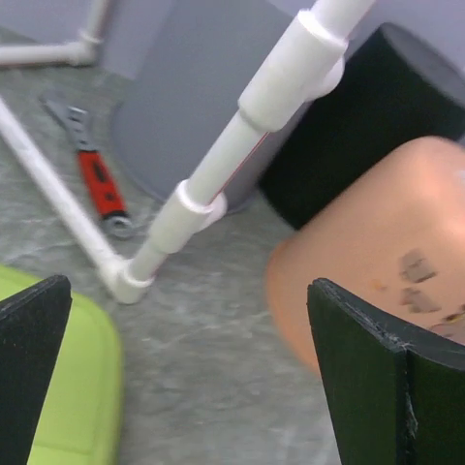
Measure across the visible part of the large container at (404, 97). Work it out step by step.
True size ≈ 31.7 cm
Edges: (283, 218), (444, 58)
Size in pixels = √((444 - 283)² + (218 - 58)²) = 227 px
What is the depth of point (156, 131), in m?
0.52
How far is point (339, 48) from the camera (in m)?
0.23
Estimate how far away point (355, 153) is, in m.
0.57
